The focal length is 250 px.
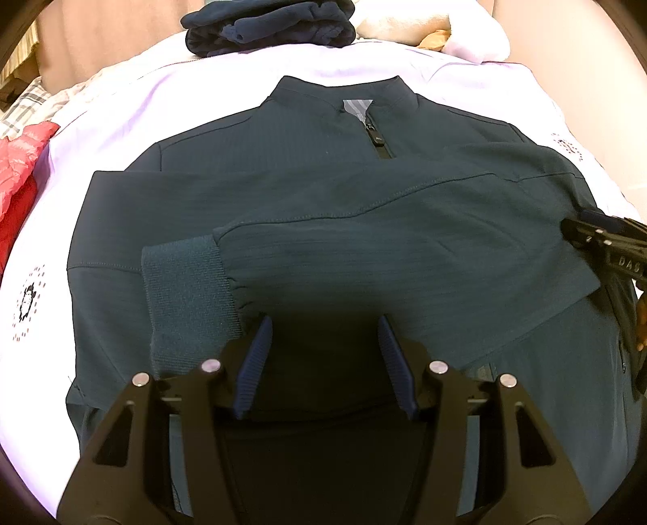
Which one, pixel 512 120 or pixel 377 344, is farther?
pixel 512 120

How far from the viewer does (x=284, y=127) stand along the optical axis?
21.4cm

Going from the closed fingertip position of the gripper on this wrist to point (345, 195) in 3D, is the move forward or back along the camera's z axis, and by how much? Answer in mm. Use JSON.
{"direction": "forward", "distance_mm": 27}

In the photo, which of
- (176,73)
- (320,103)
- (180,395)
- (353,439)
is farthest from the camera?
(176,73)

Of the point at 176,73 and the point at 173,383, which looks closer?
the point at 173,383

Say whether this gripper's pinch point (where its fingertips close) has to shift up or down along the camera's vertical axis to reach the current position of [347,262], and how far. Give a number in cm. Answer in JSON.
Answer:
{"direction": "up", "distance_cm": 3.2}

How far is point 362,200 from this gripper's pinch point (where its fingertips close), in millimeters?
79

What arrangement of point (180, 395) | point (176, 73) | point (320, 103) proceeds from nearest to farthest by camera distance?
point (180, 395) < point (320, 103) < point (176, 73)

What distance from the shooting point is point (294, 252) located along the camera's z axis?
0.125 meters

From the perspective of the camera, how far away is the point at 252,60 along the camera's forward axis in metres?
0.290

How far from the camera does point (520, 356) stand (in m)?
0.111

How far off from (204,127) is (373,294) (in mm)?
247

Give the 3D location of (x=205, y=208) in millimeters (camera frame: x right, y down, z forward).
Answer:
(-84, -34, 161)

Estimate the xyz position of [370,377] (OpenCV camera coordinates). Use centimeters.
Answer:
(2.3, 5.9, 10.8)

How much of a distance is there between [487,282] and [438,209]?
58 millimetres

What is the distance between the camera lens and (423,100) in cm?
25.7

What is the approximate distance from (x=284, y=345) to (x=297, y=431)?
4.4 cm

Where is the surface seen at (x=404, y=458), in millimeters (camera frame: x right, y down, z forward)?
(40, 100, 87)

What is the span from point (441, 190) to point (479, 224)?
0.120 ft

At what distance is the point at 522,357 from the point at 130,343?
239mm

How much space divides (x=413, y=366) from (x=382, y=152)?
0.619 ft

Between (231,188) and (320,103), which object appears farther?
(320,103)

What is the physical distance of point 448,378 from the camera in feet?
0.221

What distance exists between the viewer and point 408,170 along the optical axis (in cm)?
16.5

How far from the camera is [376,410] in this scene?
101mm

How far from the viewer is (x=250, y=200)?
165 mm

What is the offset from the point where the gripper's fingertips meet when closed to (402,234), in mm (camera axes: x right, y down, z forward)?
(46, -48, 10)
